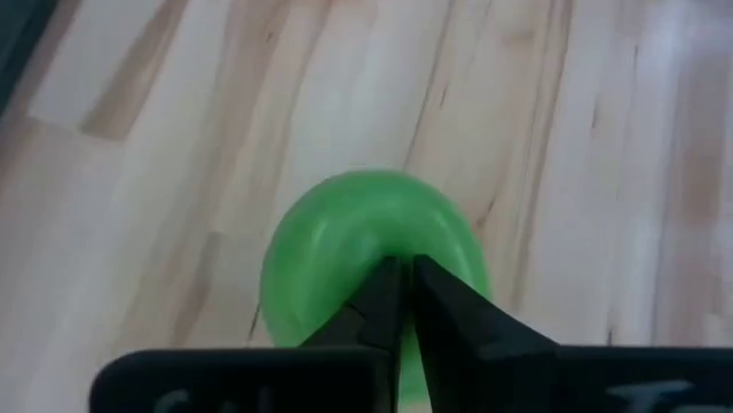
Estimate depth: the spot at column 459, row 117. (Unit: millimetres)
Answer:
186 mm
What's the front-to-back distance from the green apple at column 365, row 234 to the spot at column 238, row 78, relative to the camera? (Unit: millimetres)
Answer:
60 mm
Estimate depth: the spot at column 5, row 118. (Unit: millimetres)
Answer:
153 mm
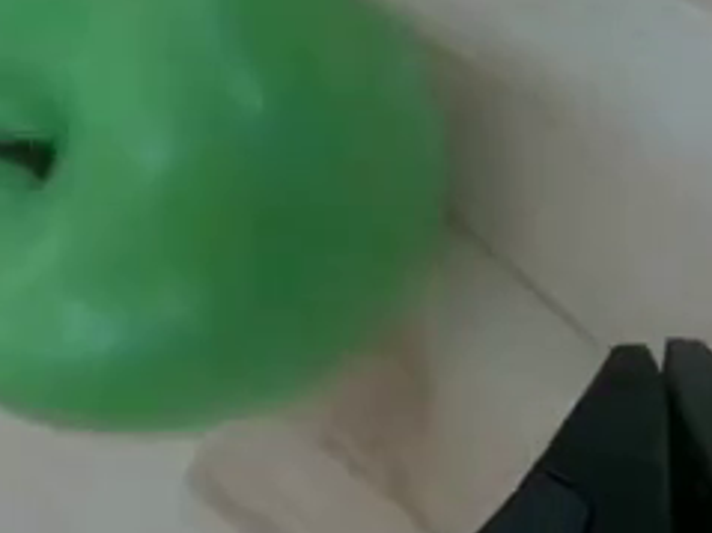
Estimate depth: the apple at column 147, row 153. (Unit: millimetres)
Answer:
119 mm
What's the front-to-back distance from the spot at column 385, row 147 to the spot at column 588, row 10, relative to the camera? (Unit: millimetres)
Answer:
30 mm
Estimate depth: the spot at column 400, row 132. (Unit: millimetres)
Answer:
129 mm
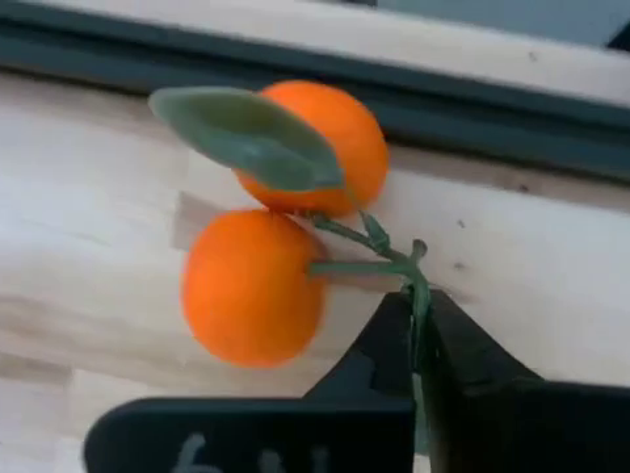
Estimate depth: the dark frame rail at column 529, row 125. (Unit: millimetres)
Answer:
123 mm
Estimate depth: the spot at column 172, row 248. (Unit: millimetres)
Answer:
153 mm
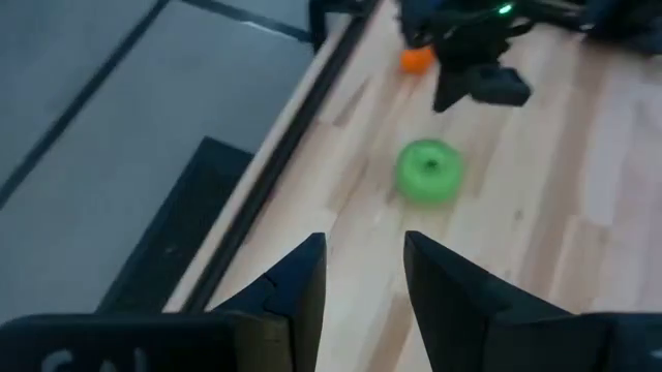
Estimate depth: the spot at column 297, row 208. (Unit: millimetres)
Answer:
440 mm
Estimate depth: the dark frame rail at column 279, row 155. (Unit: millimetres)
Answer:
457 mm
